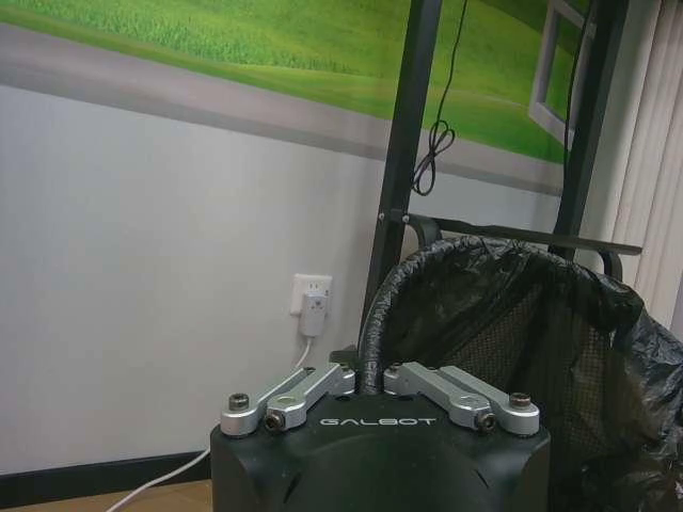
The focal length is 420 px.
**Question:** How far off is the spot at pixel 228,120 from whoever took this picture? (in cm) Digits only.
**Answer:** 74.9

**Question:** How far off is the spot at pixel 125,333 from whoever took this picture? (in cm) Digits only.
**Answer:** 74.2

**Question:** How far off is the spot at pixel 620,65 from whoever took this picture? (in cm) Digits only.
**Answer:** 102.6

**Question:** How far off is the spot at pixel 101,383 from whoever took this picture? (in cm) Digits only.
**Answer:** 74.0

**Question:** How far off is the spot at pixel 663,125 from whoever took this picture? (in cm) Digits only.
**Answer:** 104.4

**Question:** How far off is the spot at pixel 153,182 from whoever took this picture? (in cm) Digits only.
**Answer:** 71.7

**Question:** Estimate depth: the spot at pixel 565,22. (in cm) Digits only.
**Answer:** 103.9

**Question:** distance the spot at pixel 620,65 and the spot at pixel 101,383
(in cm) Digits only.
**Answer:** 134.3

